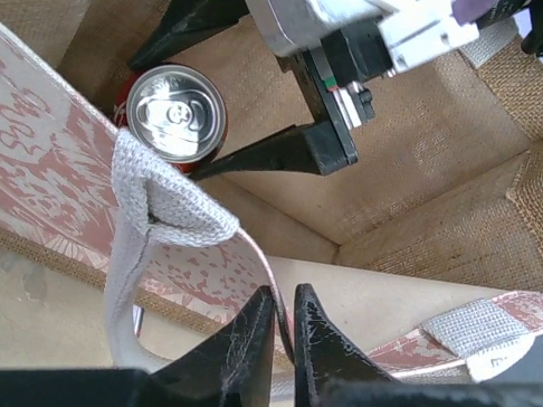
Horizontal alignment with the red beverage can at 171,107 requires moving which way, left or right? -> left
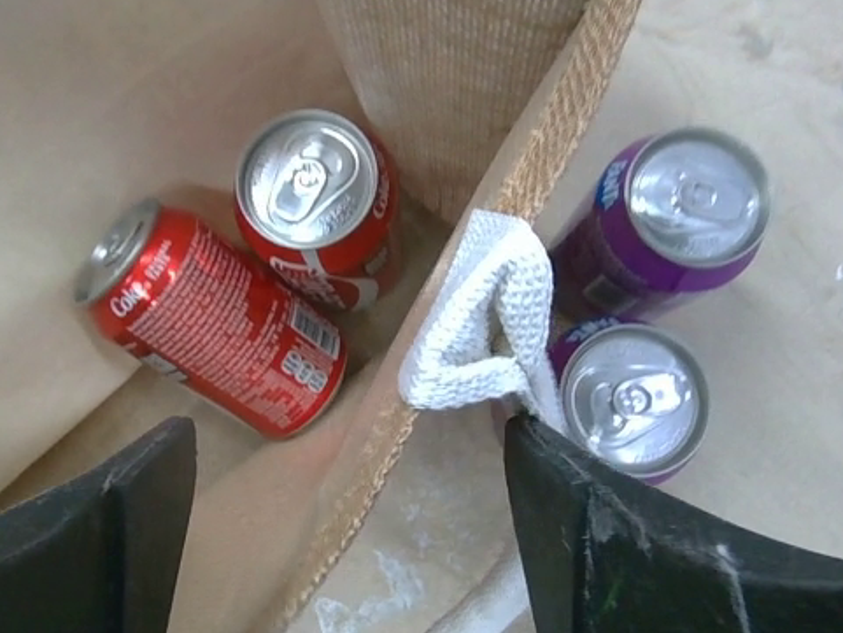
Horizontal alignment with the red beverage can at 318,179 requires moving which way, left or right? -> left
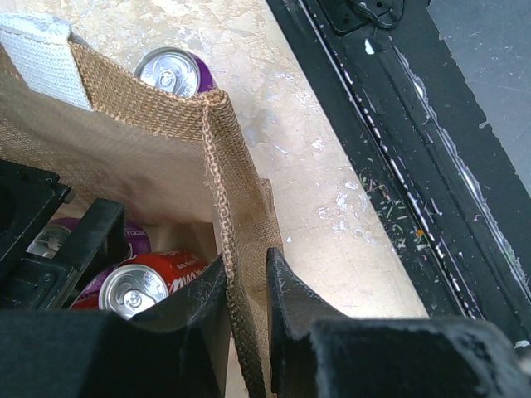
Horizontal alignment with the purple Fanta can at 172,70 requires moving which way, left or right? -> left
